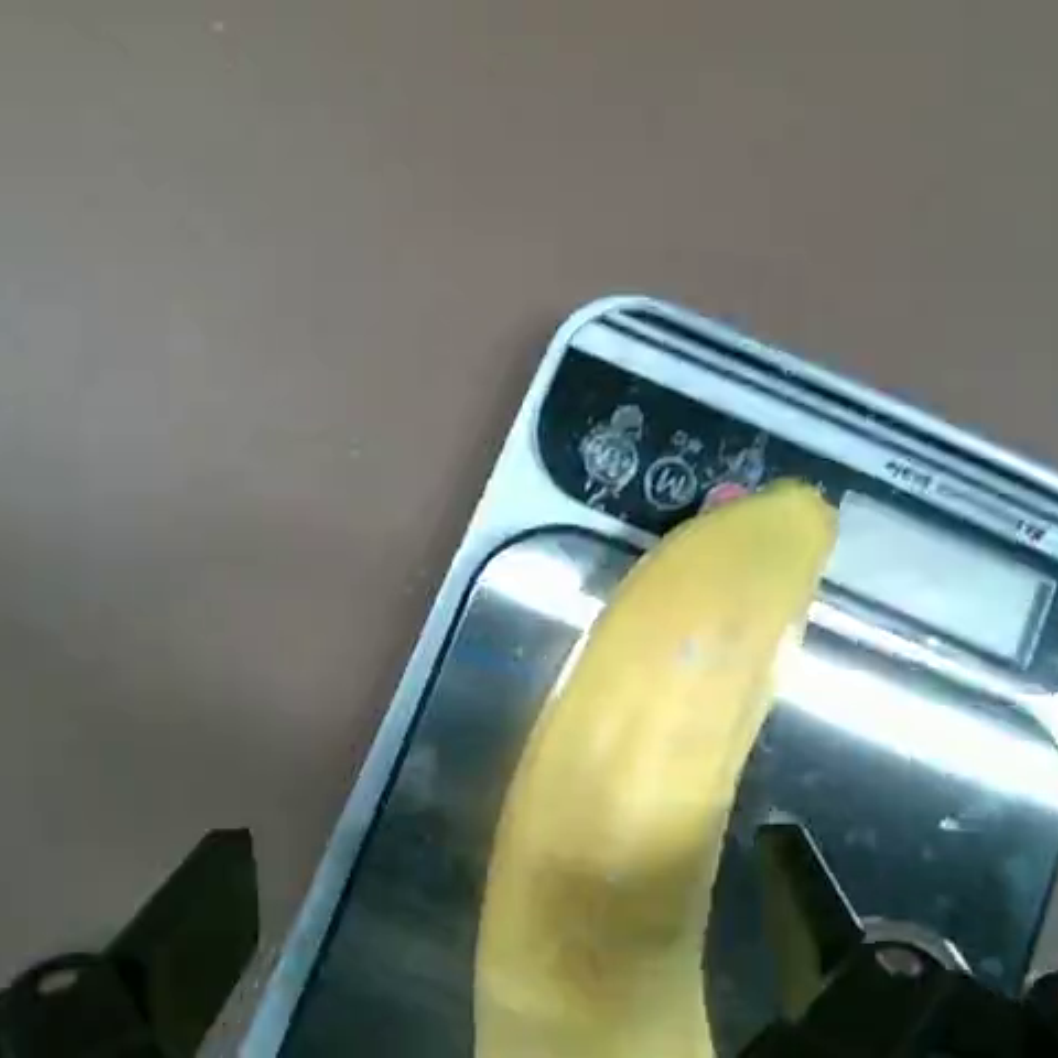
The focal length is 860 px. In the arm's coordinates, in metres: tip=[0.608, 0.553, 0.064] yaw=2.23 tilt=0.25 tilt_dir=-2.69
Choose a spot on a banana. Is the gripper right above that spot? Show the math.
Banana: at (651, 761)
Where the gripper would land: (513, 831)
Offset right in the image ≈ 0.024 m
Offset up in the image ≈ 0.013 m
Image right, in the arm's axes = (cos(yaw), sin(yaw)) = (cos(2.23), sin(2.23)) = (-0.612, 0.790)
Image up, in the arm's axes = (-sin(yaw), cos(yaw)) = (-0.790, -0.612)
Move = offset right × image right + offset up × image up = 0.024 × (-0.612, 0.790) + 0.013 × (-0.790, -0.612) = (-0.025, 0.011) m
Goal = tip + move = (0.608, 0.553) + (-0.025, 0.011) = (0.583, 0.564) m
Length of the move = √((-0.025)² + 0.011²) = 0.027 m
Lined up (within 0.02 m)? 0.027 ≥ 0.02, so no
